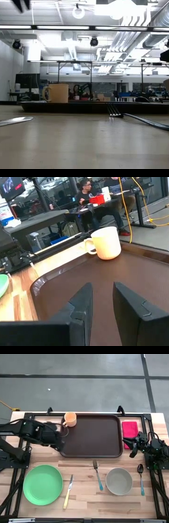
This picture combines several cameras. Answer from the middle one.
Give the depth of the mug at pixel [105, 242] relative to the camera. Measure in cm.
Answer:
48 cm
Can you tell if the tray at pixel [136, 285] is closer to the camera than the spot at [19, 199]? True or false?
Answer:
true
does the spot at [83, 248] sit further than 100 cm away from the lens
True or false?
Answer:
false
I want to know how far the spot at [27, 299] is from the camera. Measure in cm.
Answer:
46 cm
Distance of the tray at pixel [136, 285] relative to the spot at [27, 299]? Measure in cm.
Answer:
32 cm
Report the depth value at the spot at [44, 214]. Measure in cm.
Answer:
132 cm
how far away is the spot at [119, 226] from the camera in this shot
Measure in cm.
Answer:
290 cm
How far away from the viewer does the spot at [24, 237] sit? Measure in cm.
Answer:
105 cm
